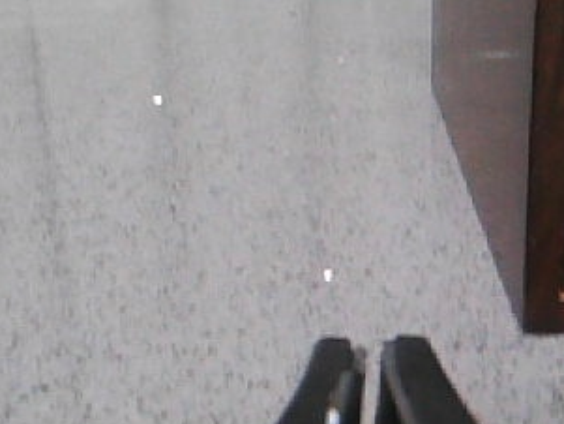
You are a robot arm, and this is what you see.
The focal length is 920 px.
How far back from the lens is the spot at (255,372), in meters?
About 0.291 m from the camera.
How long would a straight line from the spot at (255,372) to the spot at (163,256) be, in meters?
That's roughly 0.085 m.
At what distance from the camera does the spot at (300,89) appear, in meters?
0.534 m or so.
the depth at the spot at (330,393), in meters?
0.097 m.
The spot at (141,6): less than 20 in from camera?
Nope.
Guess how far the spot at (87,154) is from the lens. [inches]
Approximately 18.1 in.
